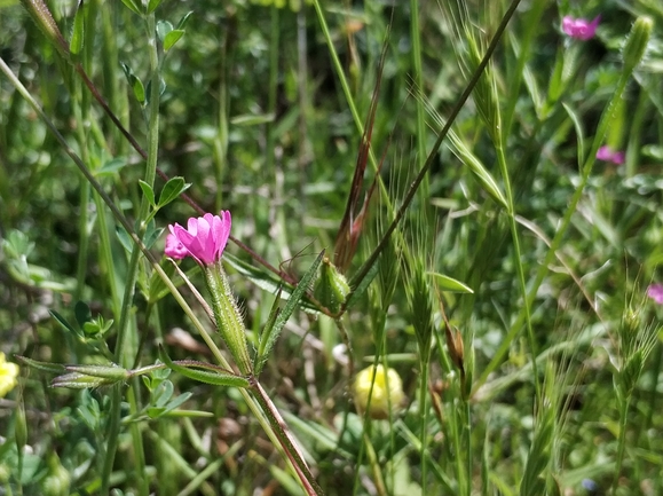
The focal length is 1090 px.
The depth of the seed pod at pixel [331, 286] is 15 cm.
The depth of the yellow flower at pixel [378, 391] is 18 cm.
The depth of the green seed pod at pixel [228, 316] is 13 cm.
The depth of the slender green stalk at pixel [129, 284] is 14 cm.
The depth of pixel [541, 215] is 23 cm.
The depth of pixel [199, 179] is 25 cm.
